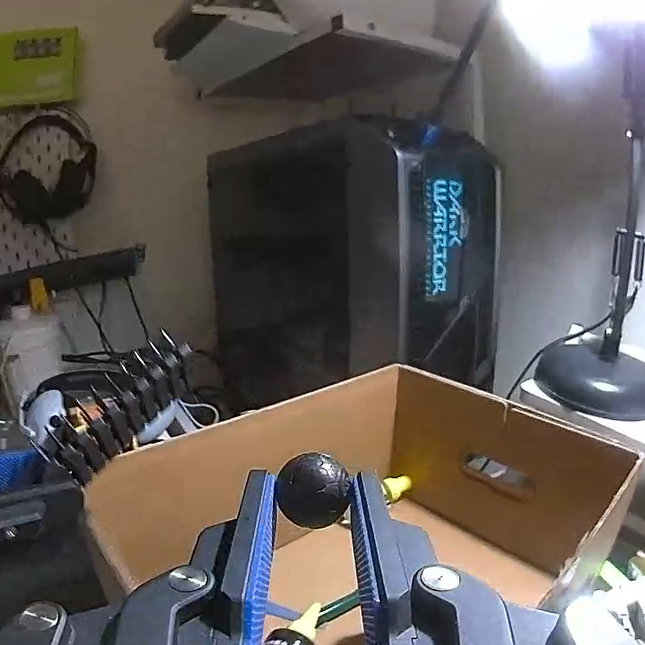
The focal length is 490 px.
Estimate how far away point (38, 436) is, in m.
0.550
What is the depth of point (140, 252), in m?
0.891
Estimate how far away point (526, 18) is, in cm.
47.7
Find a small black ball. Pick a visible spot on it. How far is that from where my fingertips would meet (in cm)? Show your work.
Where the fingertips would meet: at (313, 497), depth ≈ 12.9 cm
Small black ball: at (311, 488), depth ≈ 11.7 cm
Ahead = object depth − fingertip depth = 11.7 − 12.9 = -1.2 cm
Right of the fingertips ≈ 0.0 cm
Down from the fingertips ≈ -0.6 cm
Straight-line distance = √(ahead² + right² + down²) = √((-1.2)² + 0.0² + (-0.6)²) = 1.3 cm
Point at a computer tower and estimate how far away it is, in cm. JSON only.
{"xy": [355, 242], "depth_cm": 51.8}
